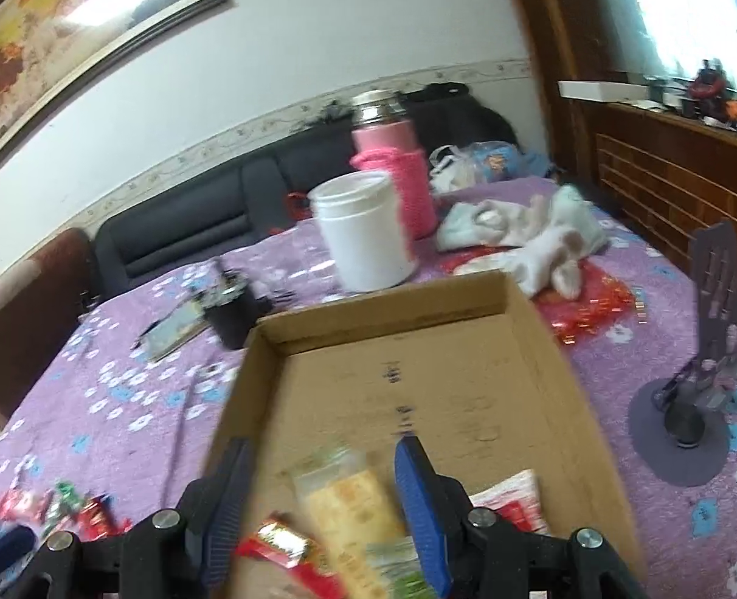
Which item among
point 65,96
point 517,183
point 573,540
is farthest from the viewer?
point 65,96

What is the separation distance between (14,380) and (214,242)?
995 mm

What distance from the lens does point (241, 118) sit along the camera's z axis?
4.656 feet

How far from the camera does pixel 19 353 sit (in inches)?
37.68

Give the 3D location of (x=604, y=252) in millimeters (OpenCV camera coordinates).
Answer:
(231, -53, 313)

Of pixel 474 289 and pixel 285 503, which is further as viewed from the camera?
pixel 474 289

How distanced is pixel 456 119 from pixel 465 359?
4.283 feet

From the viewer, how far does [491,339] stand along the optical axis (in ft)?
0.876

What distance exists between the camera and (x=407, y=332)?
0.972 ft

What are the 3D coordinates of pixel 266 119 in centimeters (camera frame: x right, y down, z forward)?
(-40.9, -78.6, 143.3)

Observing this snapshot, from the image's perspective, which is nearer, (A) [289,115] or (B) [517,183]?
(B) [517,183]

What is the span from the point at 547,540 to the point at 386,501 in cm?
10.1

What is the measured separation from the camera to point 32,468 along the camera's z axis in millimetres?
258

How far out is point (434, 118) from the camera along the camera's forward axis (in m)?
1.305

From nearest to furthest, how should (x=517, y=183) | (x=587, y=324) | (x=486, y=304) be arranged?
(x=587, y=324)
(x=486, y=304)
(x=517, y=183)

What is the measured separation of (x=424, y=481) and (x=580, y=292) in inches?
10.07

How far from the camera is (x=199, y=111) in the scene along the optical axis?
1.374m

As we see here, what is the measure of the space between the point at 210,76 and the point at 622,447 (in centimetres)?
175.3

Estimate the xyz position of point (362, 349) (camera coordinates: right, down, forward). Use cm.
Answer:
(-0.5, 3.9, 29.2)

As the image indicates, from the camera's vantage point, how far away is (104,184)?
4.749 feet

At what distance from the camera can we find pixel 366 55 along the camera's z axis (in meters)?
1.340

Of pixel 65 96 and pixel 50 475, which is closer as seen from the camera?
pixel 50 475

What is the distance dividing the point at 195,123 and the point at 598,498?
176.4 centimetres
